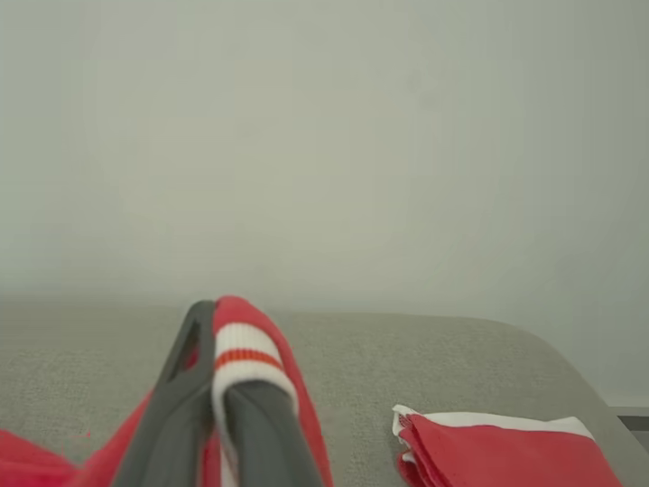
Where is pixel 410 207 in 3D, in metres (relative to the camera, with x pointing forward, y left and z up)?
(0.602, -0.106, 0.044)

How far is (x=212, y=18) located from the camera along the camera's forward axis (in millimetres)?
490

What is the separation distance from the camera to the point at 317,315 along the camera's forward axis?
0.48m

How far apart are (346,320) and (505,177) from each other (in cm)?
27.9

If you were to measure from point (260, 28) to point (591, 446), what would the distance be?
0.48m

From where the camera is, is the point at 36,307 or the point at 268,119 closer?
the point at 36,307

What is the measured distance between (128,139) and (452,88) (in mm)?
382

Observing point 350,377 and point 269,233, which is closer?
point 350,377

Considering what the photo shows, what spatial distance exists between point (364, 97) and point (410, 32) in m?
0.08

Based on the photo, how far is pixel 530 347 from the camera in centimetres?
48.8

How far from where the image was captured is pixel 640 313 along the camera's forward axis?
2.305 feet

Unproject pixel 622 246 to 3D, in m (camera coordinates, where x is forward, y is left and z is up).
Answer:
(0.656, -0.387, -0.007)

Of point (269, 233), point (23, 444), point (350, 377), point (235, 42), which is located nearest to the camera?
point (23, 444)

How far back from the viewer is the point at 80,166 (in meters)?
0.53

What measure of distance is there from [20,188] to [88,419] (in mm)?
385

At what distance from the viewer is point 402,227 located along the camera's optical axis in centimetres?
61.1

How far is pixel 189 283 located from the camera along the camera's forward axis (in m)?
0.61

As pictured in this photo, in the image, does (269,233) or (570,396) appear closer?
(570,396)

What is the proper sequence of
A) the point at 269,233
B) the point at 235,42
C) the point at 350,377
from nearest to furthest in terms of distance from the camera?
the point at 350,377 < the point at 235,42 < the point at 269,233

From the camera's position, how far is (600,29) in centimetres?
54.5

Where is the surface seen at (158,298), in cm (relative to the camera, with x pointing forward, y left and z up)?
(61.2, 24.4, -7.8)

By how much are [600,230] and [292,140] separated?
41.7 cm

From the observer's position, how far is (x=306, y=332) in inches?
17.27
